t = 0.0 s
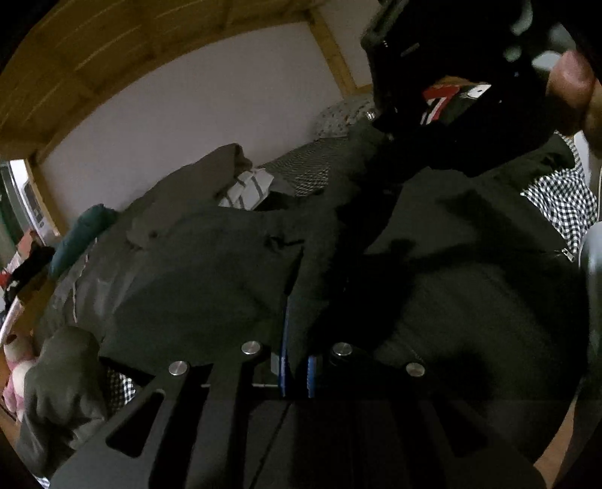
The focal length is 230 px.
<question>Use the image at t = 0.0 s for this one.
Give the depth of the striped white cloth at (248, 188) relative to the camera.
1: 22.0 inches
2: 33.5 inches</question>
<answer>1</answer>
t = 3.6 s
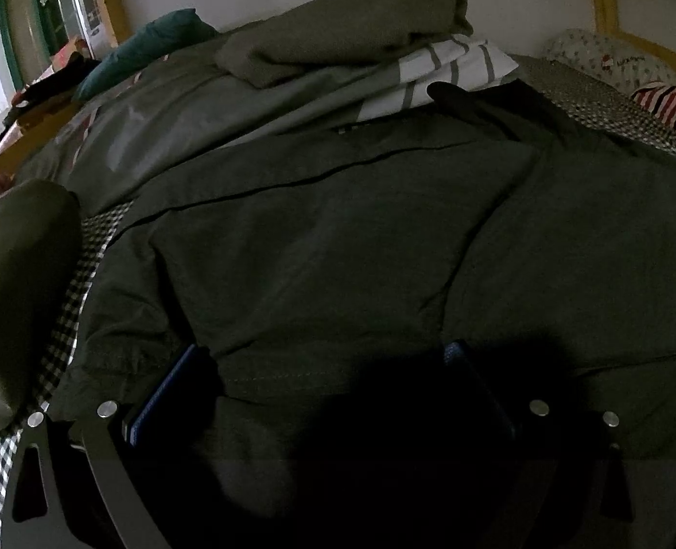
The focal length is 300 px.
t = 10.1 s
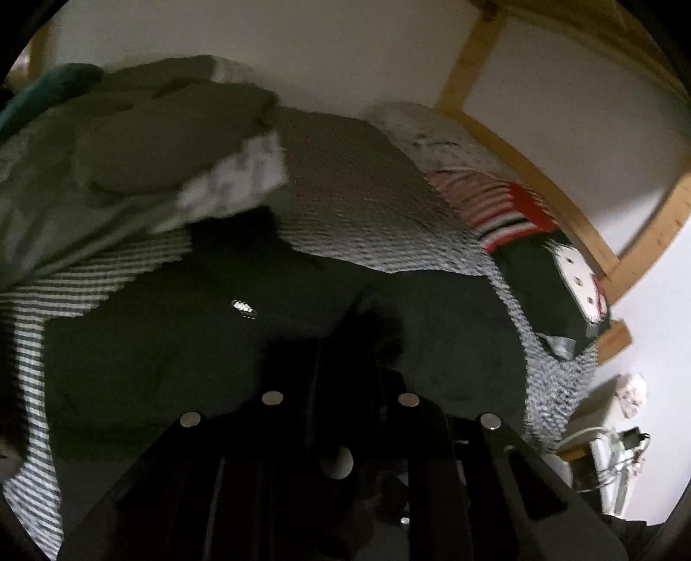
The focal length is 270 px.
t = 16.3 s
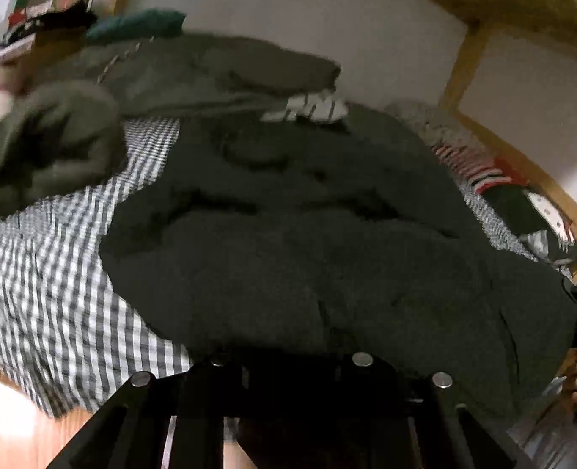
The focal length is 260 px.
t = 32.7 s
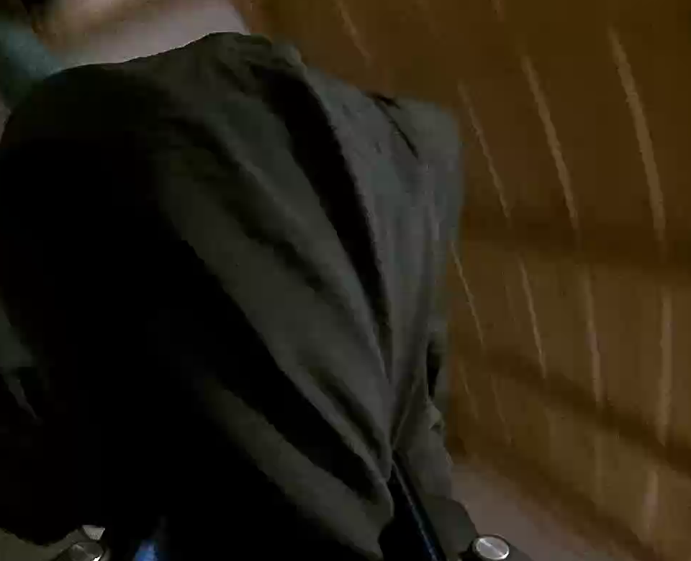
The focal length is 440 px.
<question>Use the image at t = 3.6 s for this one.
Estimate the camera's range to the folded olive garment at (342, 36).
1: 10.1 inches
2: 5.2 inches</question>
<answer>1</answer>
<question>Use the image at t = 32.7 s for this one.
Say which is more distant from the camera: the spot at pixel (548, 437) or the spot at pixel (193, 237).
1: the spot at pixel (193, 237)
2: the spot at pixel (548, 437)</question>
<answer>2</answer>
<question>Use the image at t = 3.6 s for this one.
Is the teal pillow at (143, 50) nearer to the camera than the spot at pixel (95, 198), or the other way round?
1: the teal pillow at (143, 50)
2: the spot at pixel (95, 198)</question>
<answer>2</answer>
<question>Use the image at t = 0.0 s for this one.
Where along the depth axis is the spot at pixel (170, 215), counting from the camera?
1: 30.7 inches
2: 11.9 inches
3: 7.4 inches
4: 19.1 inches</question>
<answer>4</answer>
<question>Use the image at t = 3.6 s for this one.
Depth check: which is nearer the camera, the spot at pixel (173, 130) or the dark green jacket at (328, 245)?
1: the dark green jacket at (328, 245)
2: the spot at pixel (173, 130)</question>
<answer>1</answer>
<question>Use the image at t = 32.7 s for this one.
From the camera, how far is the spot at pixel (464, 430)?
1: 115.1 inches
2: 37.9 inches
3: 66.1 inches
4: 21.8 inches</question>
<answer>3</answer>
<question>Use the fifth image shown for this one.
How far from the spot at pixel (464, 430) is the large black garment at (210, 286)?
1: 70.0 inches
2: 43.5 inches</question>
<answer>1</answer>
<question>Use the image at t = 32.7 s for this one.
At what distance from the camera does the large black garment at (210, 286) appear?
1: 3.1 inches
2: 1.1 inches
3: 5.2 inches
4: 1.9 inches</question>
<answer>1</answer>
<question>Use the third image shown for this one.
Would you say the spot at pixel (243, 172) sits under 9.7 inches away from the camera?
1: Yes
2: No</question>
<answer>2</answer>
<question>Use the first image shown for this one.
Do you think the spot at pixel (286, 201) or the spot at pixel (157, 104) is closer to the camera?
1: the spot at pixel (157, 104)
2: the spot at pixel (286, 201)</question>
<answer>2</answer>
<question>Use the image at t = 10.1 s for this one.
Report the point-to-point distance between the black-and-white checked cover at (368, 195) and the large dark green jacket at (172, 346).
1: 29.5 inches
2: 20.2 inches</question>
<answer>2</answer>
